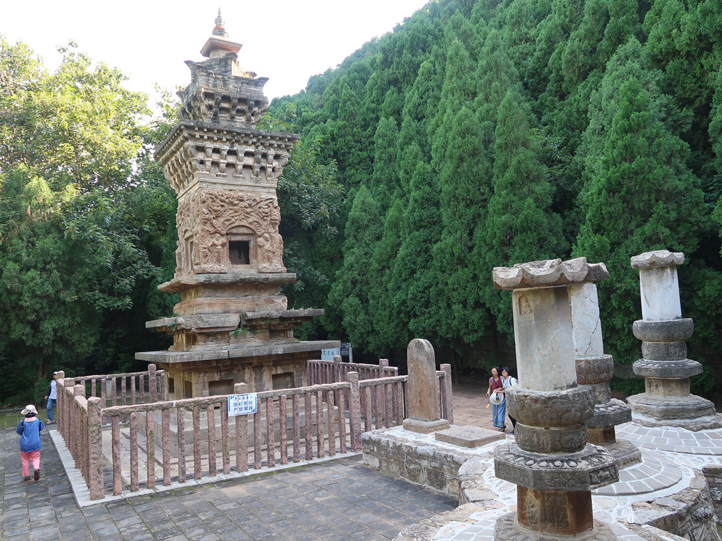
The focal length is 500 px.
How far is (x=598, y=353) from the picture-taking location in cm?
487

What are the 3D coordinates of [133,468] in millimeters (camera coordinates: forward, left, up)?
(5801, 2692, -2351)

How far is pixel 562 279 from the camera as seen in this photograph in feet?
9.94

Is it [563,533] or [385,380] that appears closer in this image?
[563,533]

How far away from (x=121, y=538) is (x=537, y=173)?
11824 mm

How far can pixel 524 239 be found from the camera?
1260cm

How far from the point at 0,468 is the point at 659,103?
558 inches

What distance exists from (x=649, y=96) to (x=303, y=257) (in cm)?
1144

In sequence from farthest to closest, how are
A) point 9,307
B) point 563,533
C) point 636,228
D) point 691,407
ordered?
point 9,307 > point 636,228 > point 691,407 > point 563,533

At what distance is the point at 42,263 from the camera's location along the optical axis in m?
13.9

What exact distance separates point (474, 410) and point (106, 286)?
1182cm

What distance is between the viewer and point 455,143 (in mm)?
14262

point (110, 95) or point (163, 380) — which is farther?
point (110, 95)

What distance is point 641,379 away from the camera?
11.2 meters

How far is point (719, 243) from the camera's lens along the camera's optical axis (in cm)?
1078

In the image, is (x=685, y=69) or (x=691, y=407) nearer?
(x=691, y=407)

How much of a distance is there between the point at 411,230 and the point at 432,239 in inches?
29.4

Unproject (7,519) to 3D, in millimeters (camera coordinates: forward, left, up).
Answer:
(5223, 3793, -2676)

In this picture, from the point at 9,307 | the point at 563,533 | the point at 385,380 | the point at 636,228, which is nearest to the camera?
the point at 563,533

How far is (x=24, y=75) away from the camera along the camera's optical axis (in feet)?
53.1

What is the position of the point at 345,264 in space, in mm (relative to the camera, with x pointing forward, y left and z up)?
(17163, 559, 214)

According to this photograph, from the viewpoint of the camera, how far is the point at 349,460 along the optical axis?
23.2 ft

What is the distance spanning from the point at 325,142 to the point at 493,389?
14.1 metres
